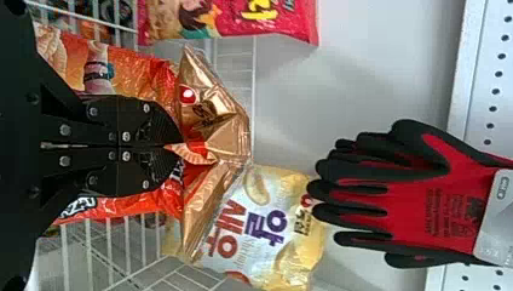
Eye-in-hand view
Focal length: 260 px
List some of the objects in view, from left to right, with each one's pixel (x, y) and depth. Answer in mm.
red snack bag: [166, 18]; 322 mm
yellow white snack bag: [266, 235]; 334 mm
red black work glove: [418, 193]; 226 mm
white metal pegboard: [482, 100]; 254 mm

